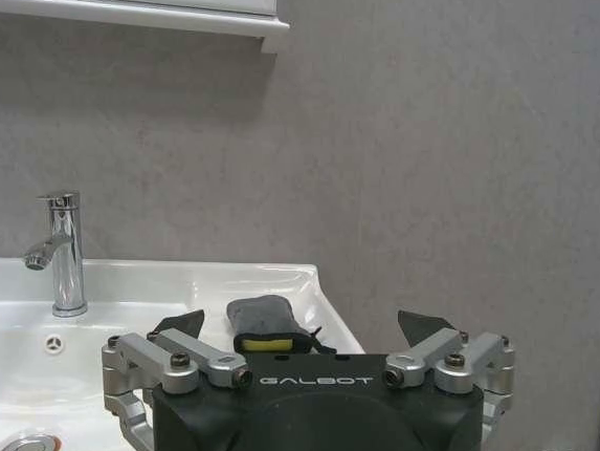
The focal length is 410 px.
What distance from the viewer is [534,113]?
2.587ft

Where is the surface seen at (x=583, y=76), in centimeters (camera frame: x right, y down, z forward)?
(53.9, -28.4, 79.5)

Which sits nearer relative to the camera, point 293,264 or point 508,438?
point 293,264

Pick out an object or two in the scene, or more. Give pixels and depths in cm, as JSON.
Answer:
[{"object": "towel", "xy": [267, 327], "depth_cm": 51.9}]

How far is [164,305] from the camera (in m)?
0.674

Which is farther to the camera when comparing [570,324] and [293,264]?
[570,324]

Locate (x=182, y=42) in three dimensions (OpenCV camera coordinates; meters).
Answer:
(-0.192, -0.299, 0.656)

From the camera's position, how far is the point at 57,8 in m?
0.521

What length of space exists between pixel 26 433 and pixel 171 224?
35.6cm

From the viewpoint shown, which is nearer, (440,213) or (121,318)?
(121,318)

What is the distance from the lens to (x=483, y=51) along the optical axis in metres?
0.752

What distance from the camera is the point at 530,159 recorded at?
0.801 meters

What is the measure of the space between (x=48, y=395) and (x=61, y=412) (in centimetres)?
3.1

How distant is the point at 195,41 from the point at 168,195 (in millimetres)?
258

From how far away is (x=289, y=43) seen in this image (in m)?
0.688

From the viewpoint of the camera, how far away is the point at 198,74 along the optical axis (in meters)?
0.669

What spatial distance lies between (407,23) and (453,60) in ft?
0.353

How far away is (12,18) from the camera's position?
1.987ft
